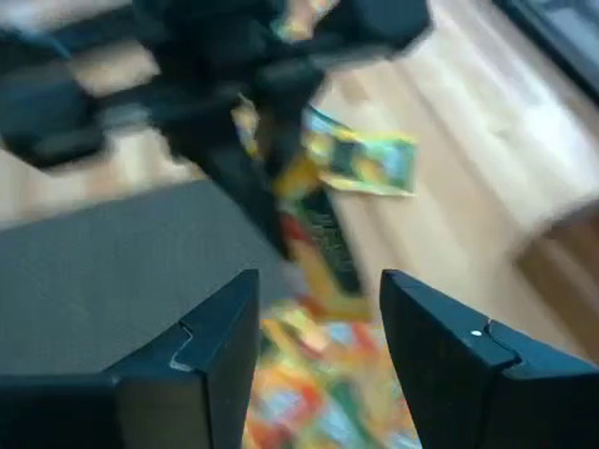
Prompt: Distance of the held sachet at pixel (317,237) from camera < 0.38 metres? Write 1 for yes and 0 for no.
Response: 1

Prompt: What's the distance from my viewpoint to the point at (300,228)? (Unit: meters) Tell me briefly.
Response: Around 0.174 metres.

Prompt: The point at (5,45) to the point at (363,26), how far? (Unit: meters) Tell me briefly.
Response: Approximately 0.496 metres.

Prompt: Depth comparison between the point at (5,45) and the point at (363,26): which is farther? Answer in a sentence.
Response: The point at (5,45) lies farther out.

